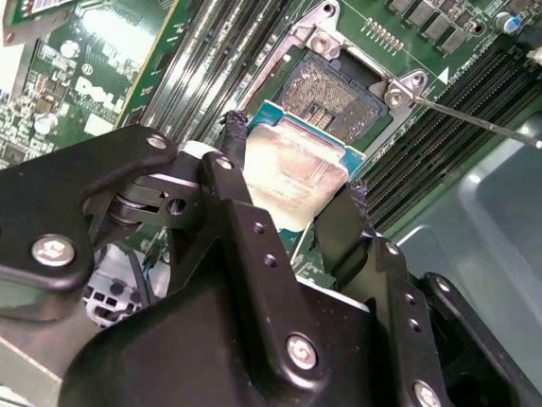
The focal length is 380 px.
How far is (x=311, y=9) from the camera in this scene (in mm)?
164

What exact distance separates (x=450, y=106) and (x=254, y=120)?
114 millimetres

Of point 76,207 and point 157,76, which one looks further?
point 157,76

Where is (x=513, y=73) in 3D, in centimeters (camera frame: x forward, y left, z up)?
(18.0, -11.6, 6.2)

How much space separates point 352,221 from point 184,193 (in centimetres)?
6.4

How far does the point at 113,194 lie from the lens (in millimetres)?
88

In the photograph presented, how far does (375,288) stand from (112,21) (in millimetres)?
162

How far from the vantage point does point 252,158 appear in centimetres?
14.0

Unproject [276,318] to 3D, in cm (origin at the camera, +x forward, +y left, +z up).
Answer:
(6.5, -0.1, -2.0)

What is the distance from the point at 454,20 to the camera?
6.59 inches

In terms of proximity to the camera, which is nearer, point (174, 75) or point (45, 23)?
point (45, 23)

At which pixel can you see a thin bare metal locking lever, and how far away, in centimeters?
(479, 122), 14.6 centimeters

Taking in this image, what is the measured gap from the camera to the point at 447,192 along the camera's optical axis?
8.74 inches

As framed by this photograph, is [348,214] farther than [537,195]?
No

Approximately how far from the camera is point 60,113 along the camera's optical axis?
0.643ft

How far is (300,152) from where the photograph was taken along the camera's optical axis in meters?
0.14

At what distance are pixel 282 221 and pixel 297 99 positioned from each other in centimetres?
6.6

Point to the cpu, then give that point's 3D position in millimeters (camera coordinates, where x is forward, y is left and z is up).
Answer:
(285,160), at (141, -5, 16)

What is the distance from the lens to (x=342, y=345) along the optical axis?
7.8 centimetres
